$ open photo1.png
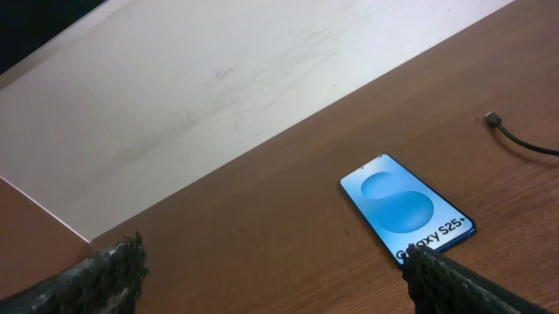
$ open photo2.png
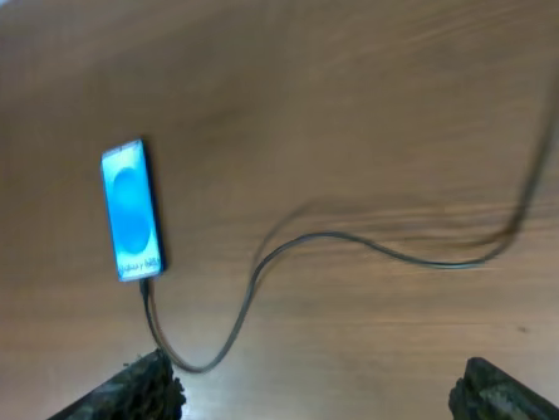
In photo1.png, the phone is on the right.
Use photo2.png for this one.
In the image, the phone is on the left.
